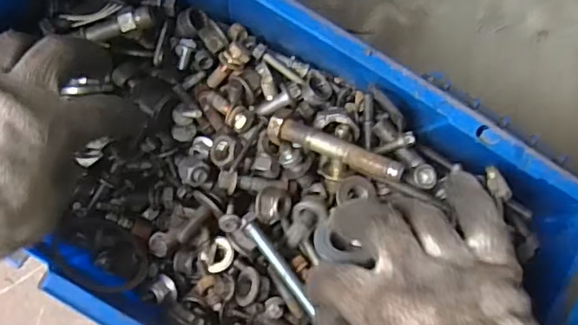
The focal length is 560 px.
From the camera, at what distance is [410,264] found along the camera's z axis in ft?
0.976

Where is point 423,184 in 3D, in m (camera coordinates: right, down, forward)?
(0.089, 0.014, 0.373)

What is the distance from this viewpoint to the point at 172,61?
1.387ft

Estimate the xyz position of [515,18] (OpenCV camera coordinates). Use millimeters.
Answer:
(219, -139, 546)

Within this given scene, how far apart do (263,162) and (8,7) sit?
7.81 inches

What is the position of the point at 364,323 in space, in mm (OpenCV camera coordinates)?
(39, 83, 291)

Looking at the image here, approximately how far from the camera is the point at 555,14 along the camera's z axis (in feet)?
1.823

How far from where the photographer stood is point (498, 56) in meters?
0.548

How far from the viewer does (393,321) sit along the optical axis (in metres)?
0.281

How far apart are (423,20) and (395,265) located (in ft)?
1.048

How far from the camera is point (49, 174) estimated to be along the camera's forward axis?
28.9 centimetres

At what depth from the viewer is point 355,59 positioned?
0.363 meters

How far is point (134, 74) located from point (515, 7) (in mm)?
371

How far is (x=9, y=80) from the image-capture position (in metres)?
0.289

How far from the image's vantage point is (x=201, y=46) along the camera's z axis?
415 millimetres
